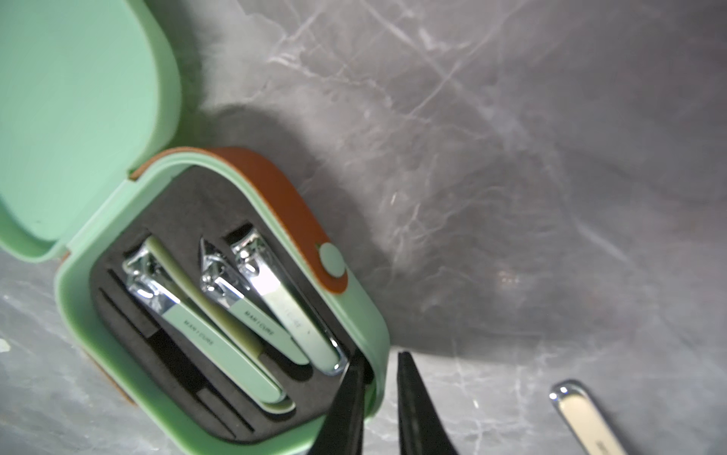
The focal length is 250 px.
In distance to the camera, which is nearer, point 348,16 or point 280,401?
point 348,16

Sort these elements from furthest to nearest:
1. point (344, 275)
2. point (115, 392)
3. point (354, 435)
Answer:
point (115, 392), point (344, 275), point (354, 435)

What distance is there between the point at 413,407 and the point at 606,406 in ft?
0.296

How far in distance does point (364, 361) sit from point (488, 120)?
85mm

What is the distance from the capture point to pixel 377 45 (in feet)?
0.250

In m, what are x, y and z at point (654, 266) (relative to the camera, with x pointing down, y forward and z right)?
(0.013, 0.083, 0.093)

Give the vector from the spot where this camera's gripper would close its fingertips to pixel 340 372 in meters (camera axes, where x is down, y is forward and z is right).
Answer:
(0.001, 0.000, -0.011)

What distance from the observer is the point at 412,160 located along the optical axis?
0.276 ft

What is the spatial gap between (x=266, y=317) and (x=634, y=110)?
0.130 m

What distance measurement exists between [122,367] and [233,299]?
64 mm

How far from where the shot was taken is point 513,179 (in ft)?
0.267

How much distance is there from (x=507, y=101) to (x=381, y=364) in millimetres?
90

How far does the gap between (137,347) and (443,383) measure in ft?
0.424

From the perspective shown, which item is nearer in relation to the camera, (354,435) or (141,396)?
(354,435)

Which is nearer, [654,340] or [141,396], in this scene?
[654,340]

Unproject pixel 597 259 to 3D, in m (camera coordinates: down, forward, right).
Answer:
(0.011, 0.085, 0.076)

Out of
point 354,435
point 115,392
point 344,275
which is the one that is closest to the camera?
point 354,435

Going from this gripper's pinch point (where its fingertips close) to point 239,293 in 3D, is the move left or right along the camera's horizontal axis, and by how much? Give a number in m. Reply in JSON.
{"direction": "left", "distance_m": 0.048}

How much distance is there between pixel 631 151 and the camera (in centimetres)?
7.5

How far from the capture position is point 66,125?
0.090 m

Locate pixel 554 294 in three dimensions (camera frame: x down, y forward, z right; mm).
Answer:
(23, 90, 65)

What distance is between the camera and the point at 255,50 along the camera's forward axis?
8.1 cm

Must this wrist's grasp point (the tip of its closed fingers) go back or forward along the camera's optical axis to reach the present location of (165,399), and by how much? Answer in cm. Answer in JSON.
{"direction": "forward", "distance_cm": 1.9}

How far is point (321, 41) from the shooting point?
0.078 meters

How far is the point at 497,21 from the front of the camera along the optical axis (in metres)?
0.070

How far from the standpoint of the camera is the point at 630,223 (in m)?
0.080

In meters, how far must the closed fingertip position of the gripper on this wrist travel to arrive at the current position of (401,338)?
0.017
